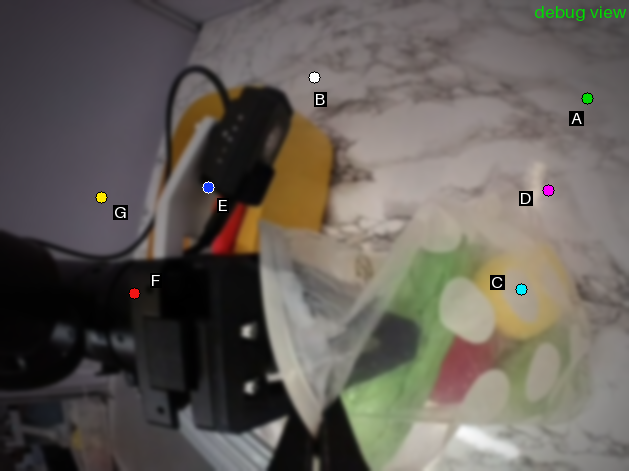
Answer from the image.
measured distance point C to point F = 26.9 cm.
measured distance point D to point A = 10.5 cm.
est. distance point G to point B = 56.4 cm.
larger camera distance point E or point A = Point A.
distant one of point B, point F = Point B.
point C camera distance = 23.5 cm.
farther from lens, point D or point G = Point G.
